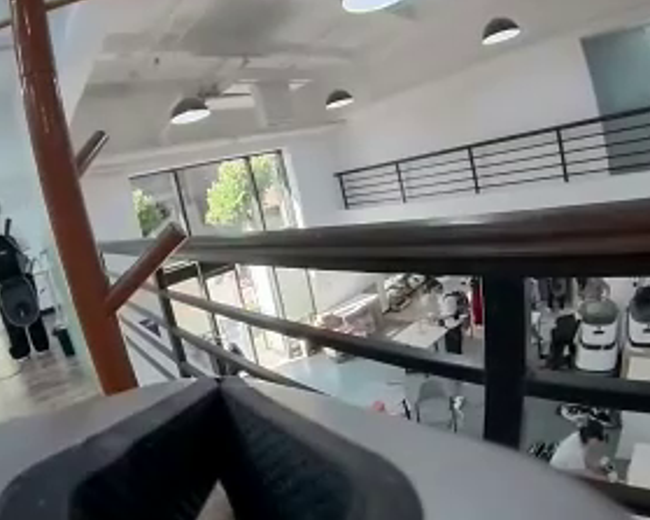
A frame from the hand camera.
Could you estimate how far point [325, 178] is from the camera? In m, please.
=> 6.70 metres.
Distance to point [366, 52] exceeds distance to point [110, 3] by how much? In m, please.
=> 3.96 metres.
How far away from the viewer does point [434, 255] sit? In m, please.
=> 0.52 metres.
